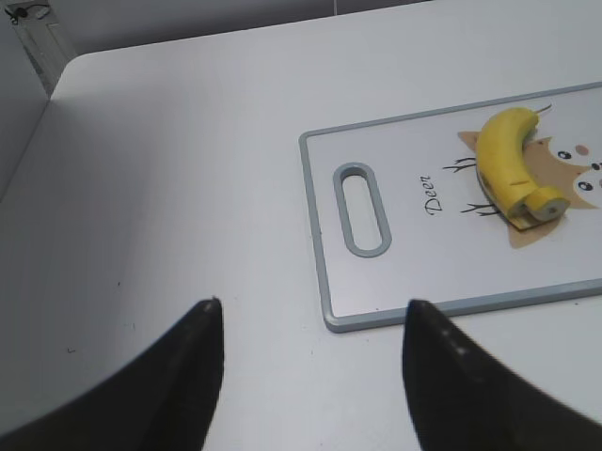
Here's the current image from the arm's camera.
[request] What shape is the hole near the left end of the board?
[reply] It is a long, narrow slot with rounded ends.
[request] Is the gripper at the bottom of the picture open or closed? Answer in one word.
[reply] Open
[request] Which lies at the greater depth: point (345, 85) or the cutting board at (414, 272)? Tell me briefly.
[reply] Point (345, 85), I'd say.
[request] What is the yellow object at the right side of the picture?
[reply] A toy banana
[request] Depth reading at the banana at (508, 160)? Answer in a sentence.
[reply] I'd say 39.5 cm.
